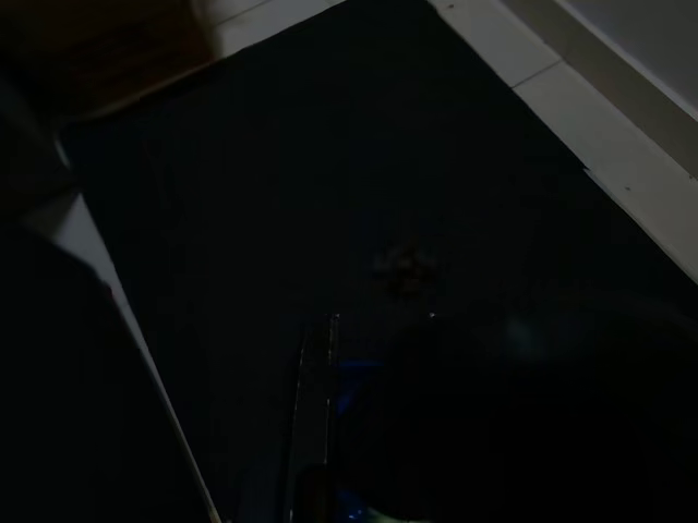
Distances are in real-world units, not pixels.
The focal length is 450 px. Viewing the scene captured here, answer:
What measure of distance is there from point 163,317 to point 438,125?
0.654 m

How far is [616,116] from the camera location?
903 mm

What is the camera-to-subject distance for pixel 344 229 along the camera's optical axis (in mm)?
847

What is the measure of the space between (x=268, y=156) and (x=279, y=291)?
0.959 feet

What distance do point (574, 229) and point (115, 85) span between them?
0.976 m

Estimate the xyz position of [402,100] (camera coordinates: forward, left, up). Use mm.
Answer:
(948, -104, 339)

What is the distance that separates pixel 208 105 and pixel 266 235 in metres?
0.349

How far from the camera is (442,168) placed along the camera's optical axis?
88.4 cm

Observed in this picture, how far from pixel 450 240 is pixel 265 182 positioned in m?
0.381

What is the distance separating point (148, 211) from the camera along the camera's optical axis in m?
0.883

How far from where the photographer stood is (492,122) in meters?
0.915

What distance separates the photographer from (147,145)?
93.9 cm

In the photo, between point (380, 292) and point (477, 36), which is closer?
point (380, 292)

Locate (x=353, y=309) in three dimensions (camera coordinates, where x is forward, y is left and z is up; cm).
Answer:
(78.8, 0.0, -8.8)

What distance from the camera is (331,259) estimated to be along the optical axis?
826 millimetres

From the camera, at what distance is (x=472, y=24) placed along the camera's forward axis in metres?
1.015

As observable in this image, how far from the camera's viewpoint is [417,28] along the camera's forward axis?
1.019 meters

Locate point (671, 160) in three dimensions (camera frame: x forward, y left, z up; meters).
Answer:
(0.859, -0.614, 0.193)

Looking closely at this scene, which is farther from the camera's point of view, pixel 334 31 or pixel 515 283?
pixel 334 31

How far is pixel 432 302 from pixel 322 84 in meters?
0.538

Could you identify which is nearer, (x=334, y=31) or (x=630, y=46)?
(x=630, y=46)
